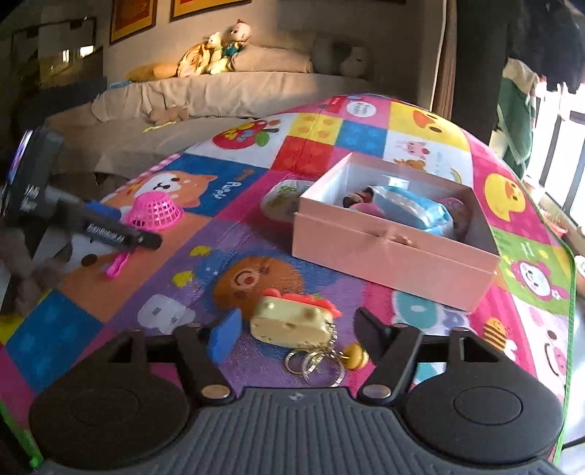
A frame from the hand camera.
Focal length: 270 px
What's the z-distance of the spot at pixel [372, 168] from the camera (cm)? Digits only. 38.7
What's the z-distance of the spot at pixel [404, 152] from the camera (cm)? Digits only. 50.2
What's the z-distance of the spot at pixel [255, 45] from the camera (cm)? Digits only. 123.7
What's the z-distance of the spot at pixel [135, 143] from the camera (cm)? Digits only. 103.2
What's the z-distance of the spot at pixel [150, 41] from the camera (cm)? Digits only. 148.3
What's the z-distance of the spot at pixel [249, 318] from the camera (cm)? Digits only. 21.6
